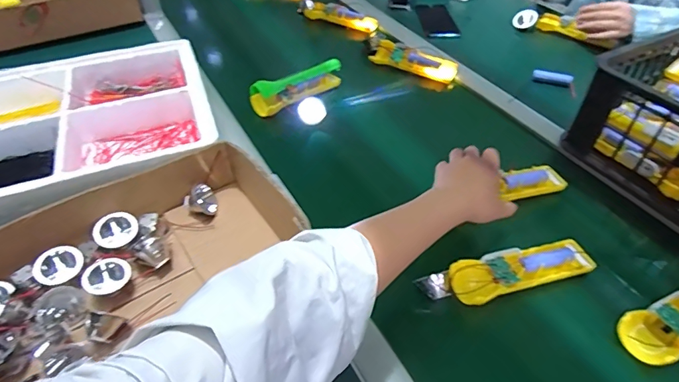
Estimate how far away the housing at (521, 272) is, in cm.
50.3
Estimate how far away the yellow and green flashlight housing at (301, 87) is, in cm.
77.6
